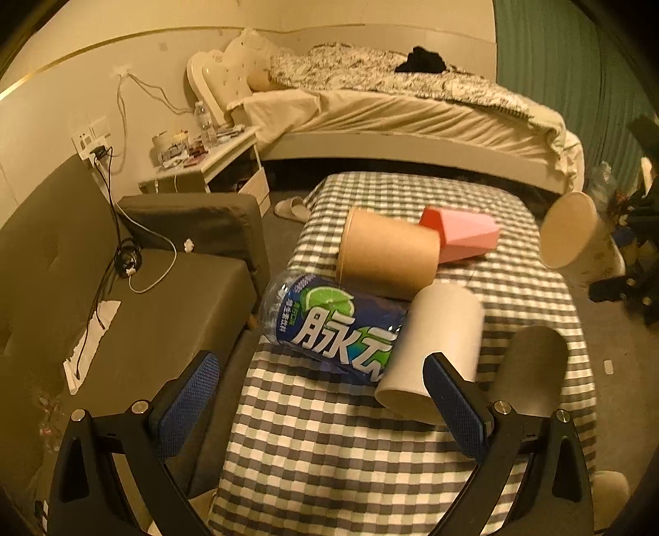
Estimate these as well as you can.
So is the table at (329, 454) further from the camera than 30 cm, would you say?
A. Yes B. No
B. No
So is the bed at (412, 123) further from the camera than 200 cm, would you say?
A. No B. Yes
A. No
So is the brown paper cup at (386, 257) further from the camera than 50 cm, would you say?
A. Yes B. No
B. No
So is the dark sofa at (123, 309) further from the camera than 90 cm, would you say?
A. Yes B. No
B. No
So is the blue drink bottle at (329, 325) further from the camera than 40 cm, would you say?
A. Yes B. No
B. No
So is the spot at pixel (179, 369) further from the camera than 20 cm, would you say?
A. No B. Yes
B. Yes
